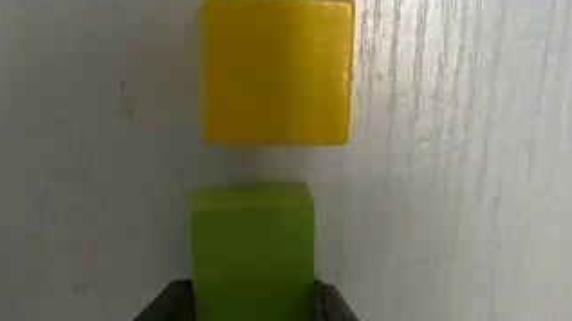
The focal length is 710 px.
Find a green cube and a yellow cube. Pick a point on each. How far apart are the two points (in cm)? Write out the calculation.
Green cube: at (251, 229), depth ~ 13.7 cm
Yellow cube: at (278, 53), depth ~ 11.5 cm
Difference across the image ~ 3.0 cm
Depth difference = 13.7 - 11.5 = 2.2 cm
Distance = sqrt(difference across the image**2 + depth difference**2) = sqrt(3.0**2 + 2.2**2) = 3.7 cm
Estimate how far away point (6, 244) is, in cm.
15.0
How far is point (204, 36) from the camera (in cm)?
11.4
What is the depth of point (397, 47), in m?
0.140
